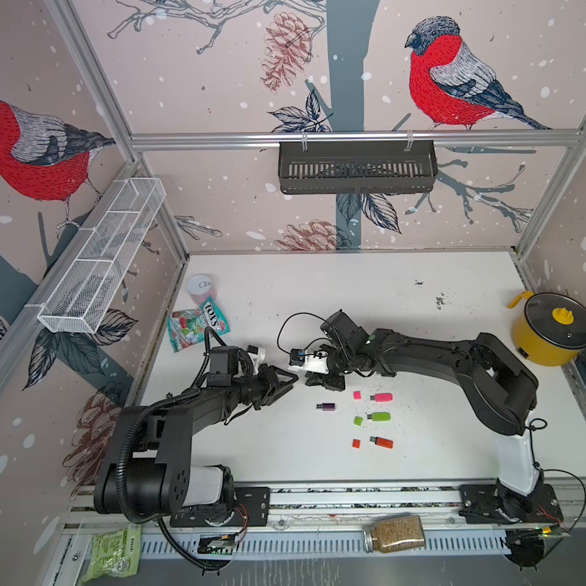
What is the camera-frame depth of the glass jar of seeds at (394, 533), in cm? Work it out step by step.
Physical span ≈ 11.8 cm
Edge pixels: (363, 533), (425, 533)
Span in the image = 425 − 363 = 62 px
Focal length ≈ 350 px
Distance from the camera = focal length × physical span / span in the image = 350 × 11.8 / 62 = 66.6 cm
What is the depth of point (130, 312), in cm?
98.0
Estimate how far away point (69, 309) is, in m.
0.70
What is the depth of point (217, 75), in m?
0.86
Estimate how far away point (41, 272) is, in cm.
69.5
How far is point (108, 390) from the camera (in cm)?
88.0
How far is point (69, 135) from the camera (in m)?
0.77
